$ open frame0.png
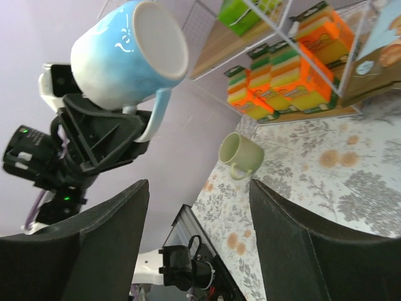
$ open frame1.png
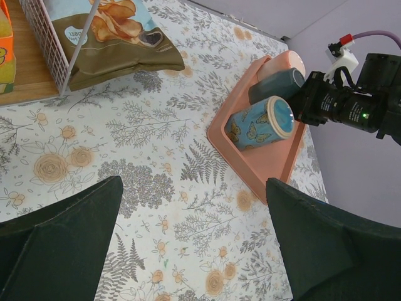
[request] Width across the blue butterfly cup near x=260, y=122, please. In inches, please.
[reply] 3
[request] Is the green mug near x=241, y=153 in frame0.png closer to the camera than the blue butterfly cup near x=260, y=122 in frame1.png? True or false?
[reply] false
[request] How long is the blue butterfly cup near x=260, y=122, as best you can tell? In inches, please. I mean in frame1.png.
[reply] 5
